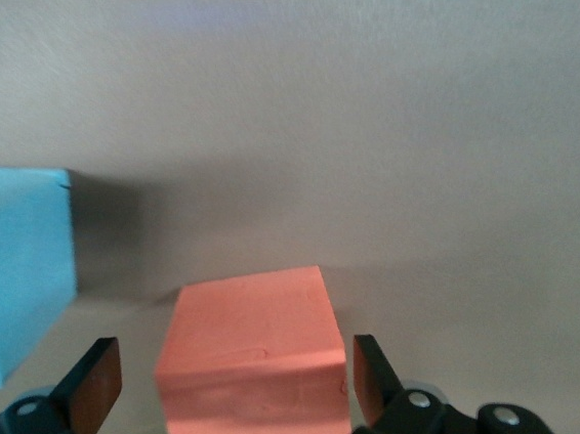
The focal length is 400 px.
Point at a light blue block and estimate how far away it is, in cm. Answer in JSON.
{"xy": [3, 241], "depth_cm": 12.2}
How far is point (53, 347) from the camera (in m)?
0.184
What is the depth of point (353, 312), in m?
0.182
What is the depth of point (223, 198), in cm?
16.6
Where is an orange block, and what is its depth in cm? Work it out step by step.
Pixel: (252, 366)
Edges: (157, 366), (344, 352)
Apparent span = sqrt((344 - 157)^2 + (366 - 352)^2) = 188 px
Actual span ≈ 5.8 cm
Depth = focal length * actual span / apparent span = 400 * 5.8 / 188 = 12.3 cm
